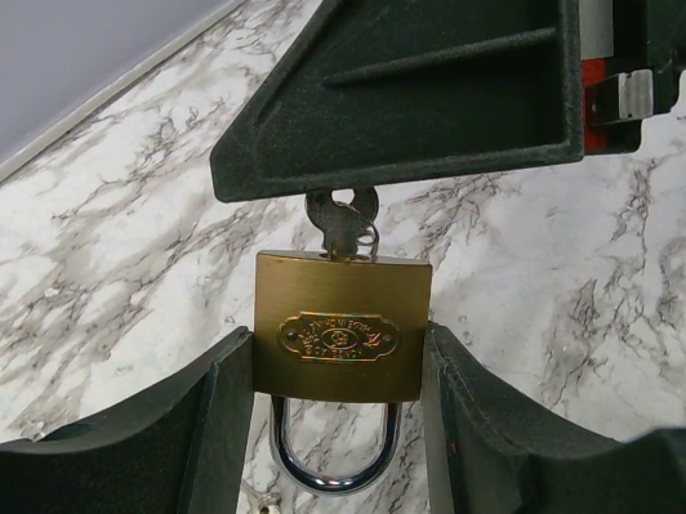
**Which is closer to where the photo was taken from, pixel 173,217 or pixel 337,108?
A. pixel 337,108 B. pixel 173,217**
A

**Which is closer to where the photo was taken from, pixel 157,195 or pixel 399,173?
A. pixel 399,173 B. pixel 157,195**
A

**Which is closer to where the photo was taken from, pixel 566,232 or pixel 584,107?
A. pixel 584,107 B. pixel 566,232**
A

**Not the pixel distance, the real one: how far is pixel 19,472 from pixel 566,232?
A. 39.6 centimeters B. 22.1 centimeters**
A

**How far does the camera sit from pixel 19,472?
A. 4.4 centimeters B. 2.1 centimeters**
A

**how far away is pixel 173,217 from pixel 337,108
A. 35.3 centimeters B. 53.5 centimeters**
A

